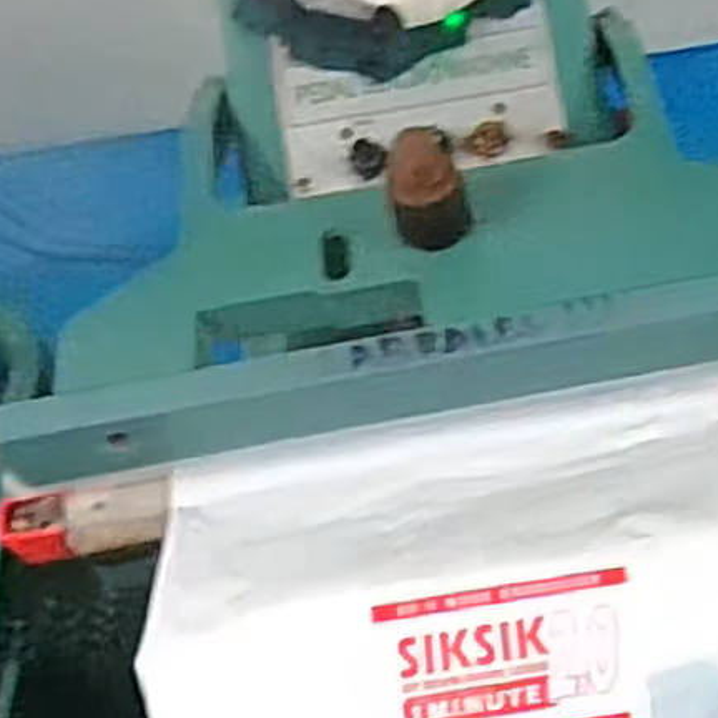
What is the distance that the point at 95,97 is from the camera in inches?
54.67

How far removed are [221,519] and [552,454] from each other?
0.463 ft

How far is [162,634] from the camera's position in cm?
41.4

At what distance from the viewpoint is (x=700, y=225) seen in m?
0.419

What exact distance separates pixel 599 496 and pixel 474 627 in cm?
7.2

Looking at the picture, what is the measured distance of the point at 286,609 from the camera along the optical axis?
1.368 feet

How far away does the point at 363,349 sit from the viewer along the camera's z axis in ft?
1.434

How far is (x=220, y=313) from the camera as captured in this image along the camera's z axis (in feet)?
1.503

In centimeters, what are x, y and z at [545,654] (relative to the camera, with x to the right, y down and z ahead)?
(6.8, 10.7, 39.7)

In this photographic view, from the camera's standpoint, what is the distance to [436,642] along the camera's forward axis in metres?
0.407

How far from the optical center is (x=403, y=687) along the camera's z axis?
1.325 ft

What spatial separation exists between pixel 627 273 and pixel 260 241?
0.154 metres

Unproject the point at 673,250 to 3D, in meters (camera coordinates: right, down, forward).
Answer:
(0.122, -0.042, 0.419)

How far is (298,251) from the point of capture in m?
0.469

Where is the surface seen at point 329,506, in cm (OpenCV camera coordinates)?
(-1.1, 6.2, 47.9)
